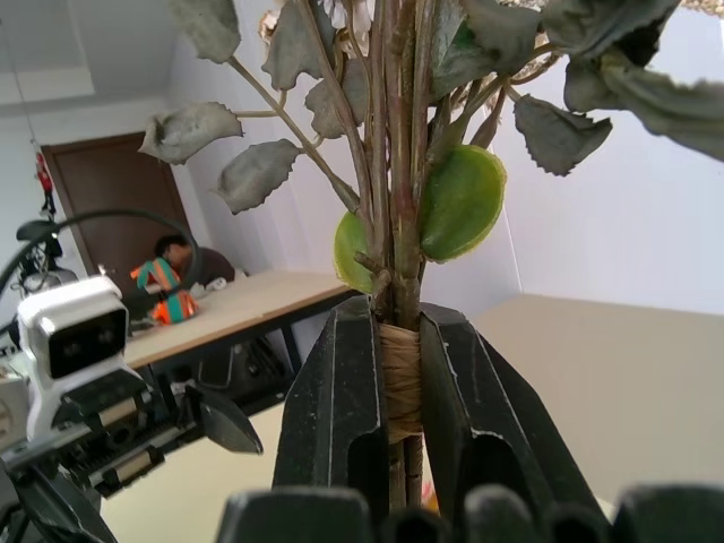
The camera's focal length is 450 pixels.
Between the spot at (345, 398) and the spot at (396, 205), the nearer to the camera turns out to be the spot at (345, 398).
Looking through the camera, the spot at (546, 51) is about 8 centimetres away.
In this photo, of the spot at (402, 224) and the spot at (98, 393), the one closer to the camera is the spot at (402, 224).
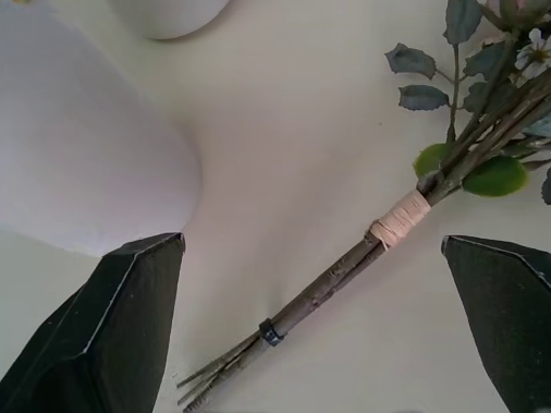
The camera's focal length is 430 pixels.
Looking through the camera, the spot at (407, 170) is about 21 centimetres away.
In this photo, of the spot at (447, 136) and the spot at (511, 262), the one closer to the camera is the spot at (511, 262).
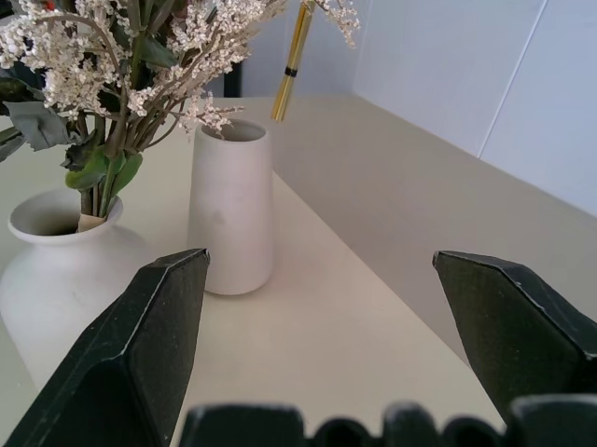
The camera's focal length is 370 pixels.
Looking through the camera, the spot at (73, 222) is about 19 centimetres away.
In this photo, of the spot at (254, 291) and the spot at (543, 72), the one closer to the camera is the spot at (254, 291).
